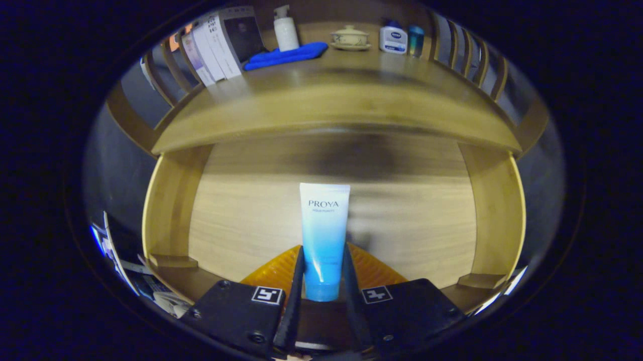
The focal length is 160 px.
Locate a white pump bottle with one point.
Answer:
(286, 29)

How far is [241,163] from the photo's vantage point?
246mm

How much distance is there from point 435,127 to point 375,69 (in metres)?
0.134

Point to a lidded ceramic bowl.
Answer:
(350, 37)

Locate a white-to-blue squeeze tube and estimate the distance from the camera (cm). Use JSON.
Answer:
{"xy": [324, 235], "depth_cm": 12.1}

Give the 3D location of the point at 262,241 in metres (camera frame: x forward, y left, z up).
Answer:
(0.190, 0.084, -0.089)

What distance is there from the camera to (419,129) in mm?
100

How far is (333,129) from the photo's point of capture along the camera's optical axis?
0.353ft

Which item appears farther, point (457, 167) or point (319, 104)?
point (457, 167)

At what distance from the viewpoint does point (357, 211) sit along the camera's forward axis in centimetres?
20.0

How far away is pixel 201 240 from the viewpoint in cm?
19.0

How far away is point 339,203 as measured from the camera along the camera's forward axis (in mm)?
122

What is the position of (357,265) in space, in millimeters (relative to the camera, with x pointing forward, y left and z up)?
(98, -22, -67)

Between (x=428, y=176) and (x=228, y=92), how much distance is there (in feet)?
1.072

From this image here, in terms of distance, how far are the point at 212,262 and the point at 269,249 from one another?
0.114 metres

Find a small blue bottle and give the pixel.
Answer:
(415, 40)

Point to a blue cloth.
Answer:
[286, 55]

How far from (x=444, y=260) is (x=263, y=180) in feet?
0.978

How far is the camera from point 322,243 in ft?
0.394

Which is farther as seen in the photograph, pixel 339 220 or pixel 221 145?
pixel 221 145

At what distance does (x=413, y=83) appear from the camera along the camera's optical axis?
135mm

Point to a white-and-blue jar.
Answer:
(393, 39)
